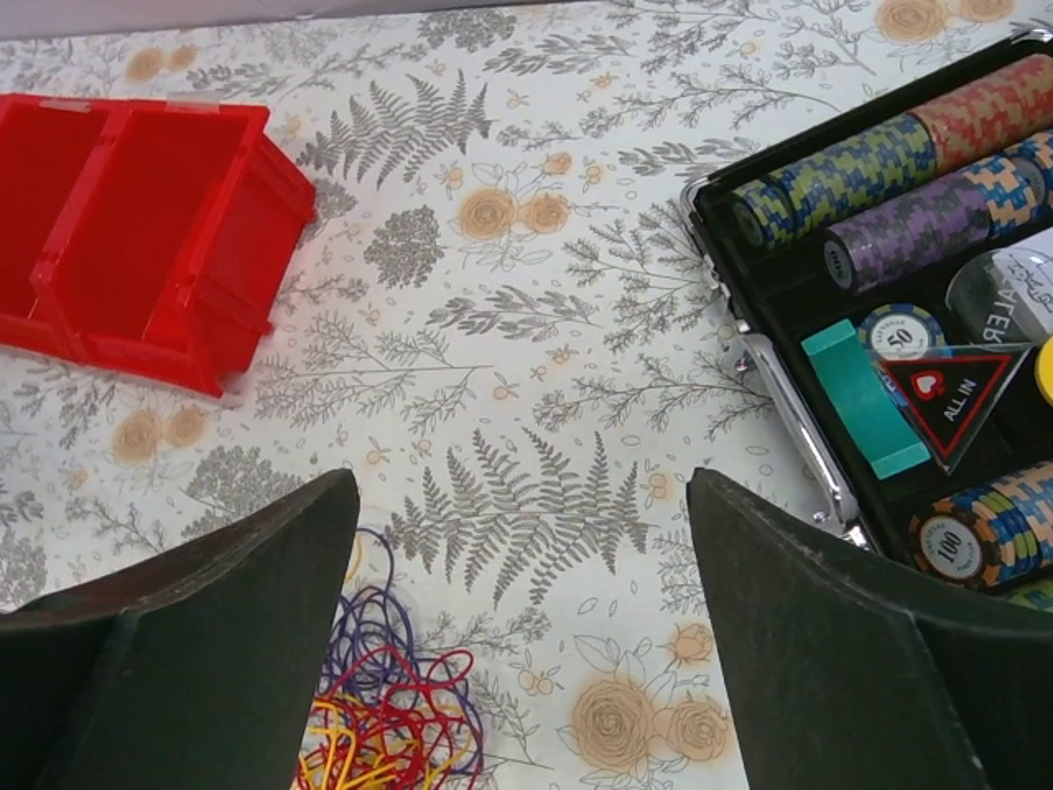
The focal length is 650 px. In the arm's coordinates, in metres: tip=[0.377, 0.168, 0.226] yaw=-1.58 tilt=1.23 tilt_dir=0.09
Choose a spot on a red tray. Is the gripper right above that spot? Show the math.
Red tray: at (158, 214)
Going straight down, the gripper lands at: (629, 570)
Offset right in the image: about -0.326 m
Offset up in the image: about 0.254 m
Image right, in the arm's axes = (cos(yaw), sin(yaw)) = (cos(-1.58), sin(-1.58)) = (-0.009, -1.000)
Image up, in the arm's axes = (-sin(yaw), cos(yaw)) = (1.000, -0.009)
Move = offset right * image right + offset up * image up = -0.326 * (-0.009, -1.000) + 0.254 * (1.000, -0.009) = (0.257, 0.324) m
New position = tip + move = (0.377, 0.168) + (0.257, 0.324) = (0.634, 0.492) m
Length of the move = sqrt(0.257^2 + 0.324^2) = 0.414 m
Lined up (within 0.02 m)? 0.414 >= 0.02, so no
